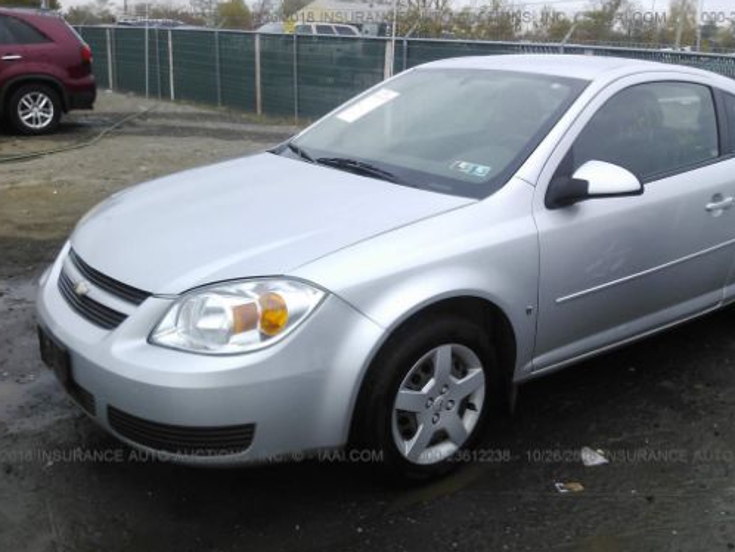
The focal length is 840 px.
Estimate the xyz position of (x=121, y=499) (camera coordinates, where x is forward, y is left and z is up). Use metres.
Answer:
(3.12, 0.89, -0.82)

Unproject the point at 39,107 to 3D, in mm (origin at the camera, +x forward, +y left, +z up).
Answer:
(11543, 4405, 2271)

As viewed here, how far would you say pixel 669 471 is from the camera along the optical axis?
3396 mm

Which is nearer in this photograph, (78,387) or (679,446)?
(78,387)

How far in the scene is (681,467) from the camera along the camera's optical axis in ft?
11.3

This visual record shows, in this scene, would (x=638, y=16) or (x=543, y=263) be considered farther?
(x=638, y=16)

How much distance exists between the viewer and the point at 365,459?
3006mm

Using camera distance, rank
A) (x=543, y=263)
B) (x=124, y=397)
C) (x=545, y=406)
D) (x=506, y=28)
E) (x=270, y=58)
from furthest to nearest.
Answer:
(x=506, y=28), (x=270, y=58), (x=545, y=406), (x=543, y=263), (x=124, y=397)

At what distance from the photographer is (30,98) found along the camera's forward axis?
11413 millimetres

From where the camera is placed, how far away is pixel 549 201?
11.0ft

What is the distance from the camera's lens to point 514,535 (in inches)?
116

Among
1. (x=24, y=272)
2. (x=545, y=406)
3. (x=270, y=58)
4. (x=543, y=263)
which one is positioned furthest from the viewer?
(x=270, y=58)

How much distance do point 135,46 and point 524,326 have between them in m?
18.3

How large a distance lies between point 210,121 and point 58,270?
11640 mm

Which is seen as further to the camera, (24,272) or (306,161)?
(24,272)

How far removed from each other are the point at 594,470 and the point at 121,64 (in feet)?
63.0

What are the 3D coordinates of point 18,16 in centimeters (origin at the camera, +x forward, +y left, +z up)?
(1111, 450, 335)

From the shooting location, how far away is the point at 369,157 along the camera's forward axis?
3.84m

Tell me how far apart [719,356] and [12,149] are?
8844 mm

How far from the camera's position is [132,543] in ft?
9.39

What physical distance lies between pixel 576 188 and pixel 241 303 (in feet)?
4.74

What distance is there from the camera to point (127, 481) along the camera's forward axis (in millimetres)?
3238

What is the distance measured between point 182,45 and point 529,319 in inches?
629
